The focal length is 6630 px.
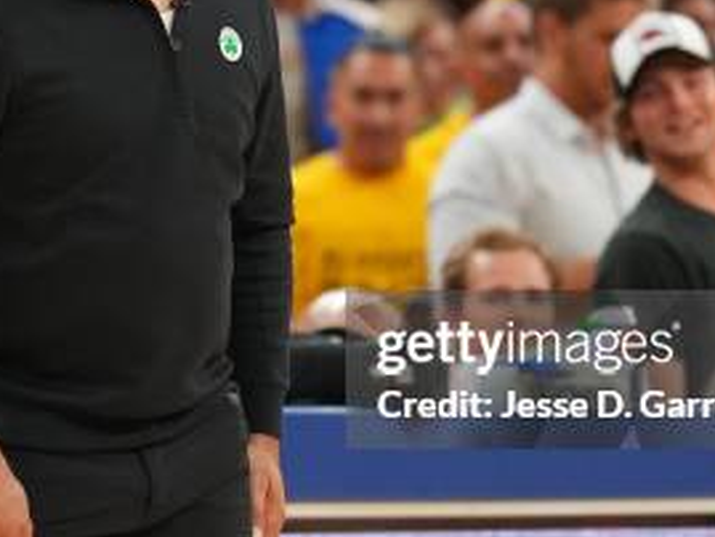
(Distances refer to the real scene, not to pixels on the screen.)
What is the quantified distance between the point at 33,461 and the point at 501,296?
348cm

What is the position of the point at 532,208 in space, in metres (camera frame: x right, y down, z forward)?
(0.44, -0.15, 16.58)

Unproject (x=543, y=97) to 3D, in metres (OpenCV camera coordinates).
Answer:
(0.47, -0.44, 16.89)

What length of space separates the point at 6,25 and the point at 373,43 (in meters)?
9.45

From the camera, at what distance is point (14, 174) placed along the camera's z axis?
8678 millimetres

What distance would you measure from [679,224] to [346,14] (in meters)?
6.40

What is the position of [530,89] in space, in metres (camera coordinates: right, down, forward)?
(0.44, -0.46, 17.01)

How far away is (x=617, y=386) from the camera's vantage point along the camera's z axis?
1177 cm

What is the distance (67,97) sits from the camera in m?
8.65

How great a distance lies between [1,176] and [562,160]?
8.05 meters

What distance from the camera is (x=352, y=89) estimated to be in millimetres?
17985

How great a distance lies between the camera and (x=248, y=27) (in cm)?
907

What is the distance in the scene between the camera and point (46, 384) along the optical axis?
343 inches

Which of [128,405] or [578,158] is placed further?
[578,158]

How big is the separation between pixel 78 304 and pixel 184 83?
351 millimetres

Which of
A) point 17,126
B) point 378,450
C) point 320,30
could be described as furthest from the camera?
point 320,30

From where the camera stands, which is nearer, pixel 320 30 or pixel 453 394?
pixel 453 394

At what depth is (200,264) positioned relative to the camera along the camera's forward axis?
880 cm

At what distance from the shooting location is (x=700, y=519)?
11962mm

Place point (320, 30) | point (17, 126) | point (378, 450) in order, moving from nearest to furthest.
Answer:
point (17, 126)
point (378, 450)
point (320, 30)

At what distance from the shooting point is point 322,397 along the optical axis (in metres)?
12.3

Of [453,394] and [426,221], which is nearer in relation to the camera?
[453,394]

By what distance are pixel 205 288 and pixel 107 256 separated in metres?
0.22
